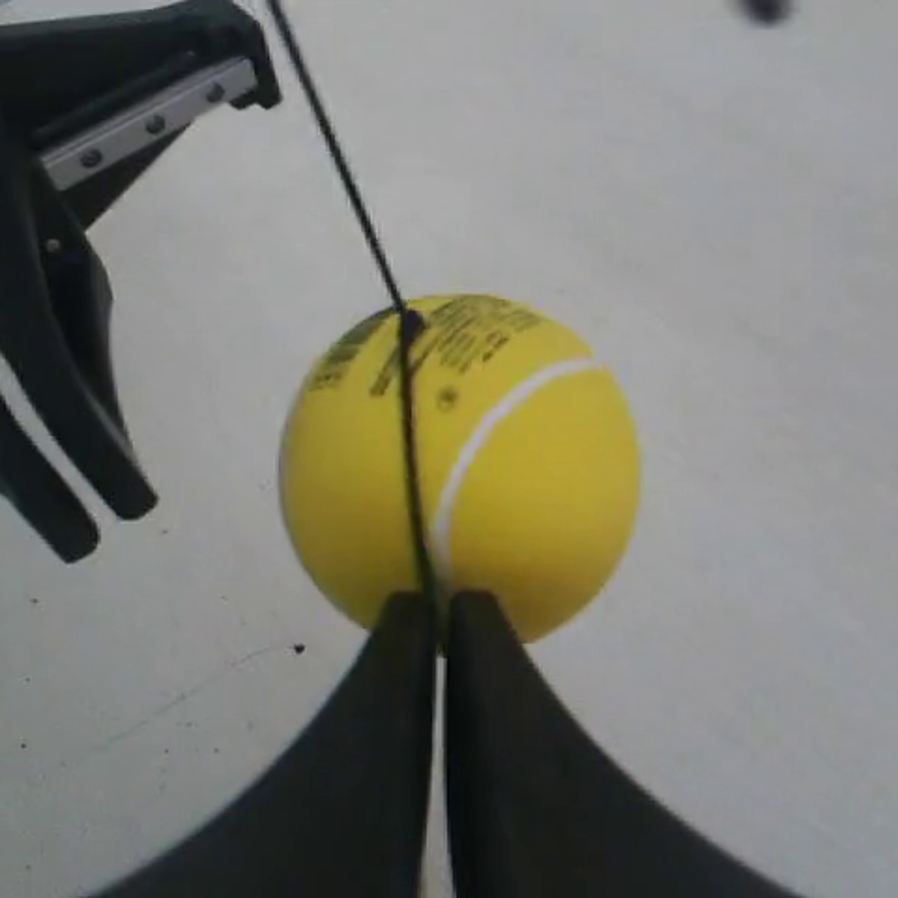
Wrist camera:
How should I move, left or right, to get my gripper in line with the ball?
Right.
How big a vertical shift, in the end effector's frame, aims the gripper at the ball, in centimetres?
Up: 2.8cm.
